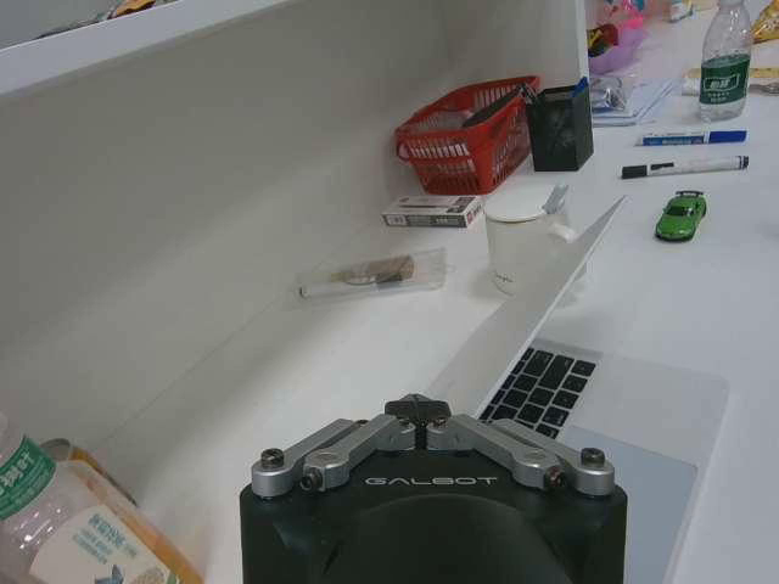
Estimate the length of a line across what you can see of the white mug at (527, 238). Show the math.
True span ≈ 8.2 cm
Opposite edges: (490, 247), (569, 228)
Span in pixels = √((569 − 490)² + (247 − 228)²) = 81 px
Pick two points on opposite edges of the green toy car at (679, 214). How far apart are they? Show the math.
True span ≈ 4.1 cm
Opposite edges: (665, 206), (698, 225)
Span in pixels = √((698 − 665)² + (225 − 206)²) = 38 px
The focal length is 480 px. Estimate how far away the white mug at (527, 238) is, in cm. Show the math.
Depth = focal length × true span / span in pixels = 480 × 8.2 / 81 = 48.6 cm
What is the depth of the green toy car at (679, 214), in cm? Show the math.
Depth = focal length × true span / span in pixels = 480 × 4.1 / 38 = 51.8 cm
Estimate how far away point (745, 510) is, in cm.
29.2
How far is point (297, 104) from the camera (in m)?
0.656
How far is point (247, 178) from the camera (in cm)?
61.5
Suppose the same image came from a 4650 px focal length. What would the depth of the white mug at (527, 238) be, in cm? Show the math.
Depth = focal length × true span / span in pixels = 4650 × 8.2 / 81 = 470.7 cm
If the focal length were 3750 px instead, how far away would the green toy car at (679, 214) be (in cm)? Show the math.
Depth = focal length × true span / span in pixels = 3750 × 4.1 / 38 = 404.6 cm
